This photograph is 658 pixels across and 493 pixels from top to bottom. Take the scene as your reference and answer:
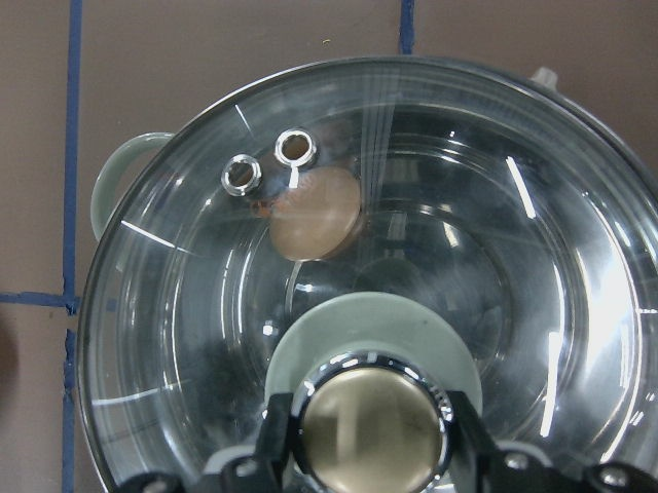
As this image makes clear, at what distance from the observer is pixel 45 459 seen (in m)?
0.369

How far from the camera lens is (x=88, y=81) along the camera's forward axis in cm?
35.0

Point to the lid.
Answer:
(514, 205)

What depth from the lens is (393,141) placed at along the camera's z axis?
207 mm

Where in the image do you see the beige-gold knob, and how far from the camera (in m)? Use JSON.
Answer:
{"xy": [370, 426], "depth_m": 0.127}

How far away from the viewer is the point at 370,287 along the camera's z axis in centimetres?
27.4

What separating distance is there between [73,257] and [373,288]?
236 mm

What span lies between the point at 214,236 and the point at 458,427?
0.140m

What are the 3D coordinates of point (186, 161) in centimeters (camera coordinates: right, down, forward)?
(-6.2, -3.4, 19.7)

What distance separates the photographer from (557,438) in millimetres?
215

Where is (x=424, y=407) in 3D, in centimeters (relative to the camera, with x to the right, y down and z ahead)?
(2.3, 4.3, 12.6)

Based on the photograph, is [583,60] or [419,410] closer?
[419,410]

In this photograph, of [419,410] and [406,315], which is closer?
[419,410]

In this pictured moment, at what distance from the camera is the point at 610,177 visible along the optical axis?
6.94 inches

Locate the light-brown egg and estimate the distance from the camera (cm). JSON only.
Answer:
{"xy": [314, 215], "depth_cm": 25.4}

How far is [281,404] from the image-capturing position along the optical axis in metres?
0.146

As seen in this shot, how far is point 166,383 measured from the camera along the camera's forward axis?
21.5cm

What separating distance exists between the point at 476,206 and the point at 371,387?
13.8 cm

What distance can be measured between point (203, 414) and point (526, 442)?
0.157m

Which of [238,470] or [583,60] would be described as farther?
[583,60]
